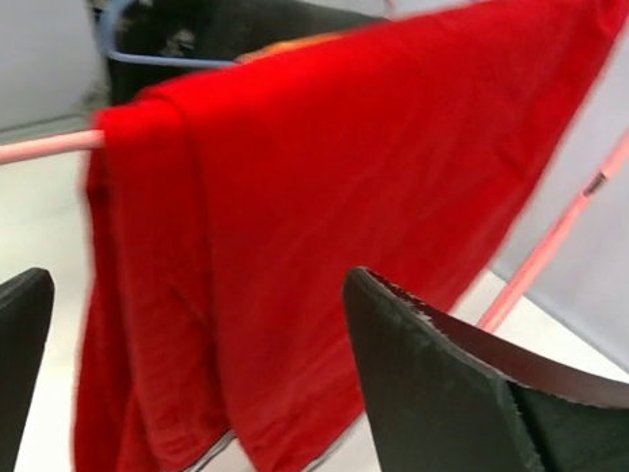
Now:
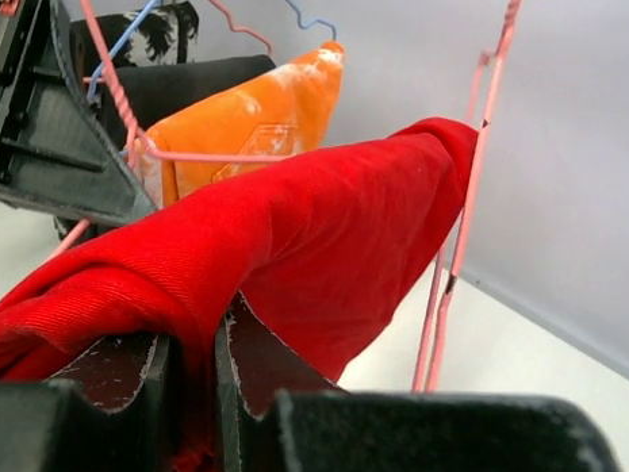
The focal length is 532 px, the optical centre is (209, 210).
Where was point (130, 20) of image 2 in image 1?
out of view
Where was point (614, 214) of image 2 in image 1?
out of view
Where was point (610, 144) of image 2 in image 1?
out of view
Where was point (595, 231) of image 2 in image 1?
out of view
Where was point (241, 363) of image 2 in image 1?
on the gripper
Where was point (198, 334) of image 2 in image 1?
on the gripper
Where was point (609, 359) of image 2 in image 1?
out of view
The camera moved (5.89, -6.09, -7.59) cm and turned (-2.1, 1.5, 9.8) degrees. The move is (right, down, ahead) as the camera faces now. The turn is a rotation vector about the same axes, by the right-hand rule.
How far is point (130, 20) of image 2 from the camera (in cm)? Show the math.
In image 1: out of view, so can't triangulate
Depth by eye ~ 60.2 cm
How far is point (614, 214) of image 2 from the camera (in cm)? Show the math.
In image 1: out of view, so can't triangulate
Depth by eye ~ 56.7 cm
